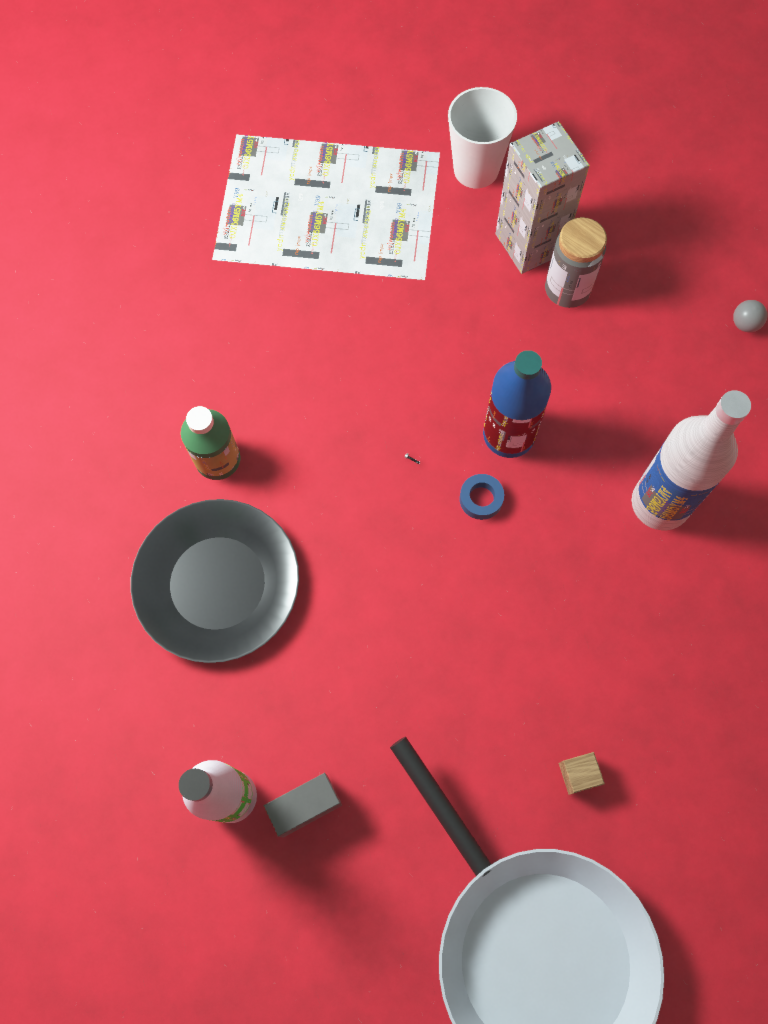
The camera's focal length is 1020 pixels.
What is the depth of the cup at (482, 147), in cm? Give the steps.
Real size ≈ 13.1 cm
Edge pixels: (482, 87), (482, 187)
Size in the image = 187 - 87 = 100 px
Distance = focal length × real size / size in the image = 1020 × 13.1 / 100 = 133.6 cm
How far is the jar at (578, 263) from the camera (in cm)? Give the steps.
Real size ≈ 6.0 cm
Edge pixels: (553, 255), (598, 270)
Size in the image = √((598 - 553)² + (270 - 255)²) = 47 px
Distance = focal length × real size / size in the image = 1020 × 6.0 / 47 = 130.2 cm
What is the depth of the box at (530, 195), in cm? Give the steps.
Real size ≈ 9.9 cm
Edge pixels: (502, 191), (578, 203)
Size in the image = √((578 - 502)² + (203 - 191)²) = 77 px
Distance = focal length × real size / size in the image = 1020 × 9.9 / 77 = 131.1 cm
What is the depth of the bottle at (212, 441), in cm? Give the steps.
Real size ≈ 5.6 cm
Edge pixels: (189, 453), (231, 432)
Size in the image = √((231 - 189)² + (453 - 432)²) = 47 px
Distance = focal length × real size / size in the image = 1020 × 5.6 / 47 = 121.5 cm
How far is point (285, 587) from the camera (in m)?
1.257
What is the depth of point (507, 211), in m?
1.352
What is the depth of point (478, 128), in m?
1.432
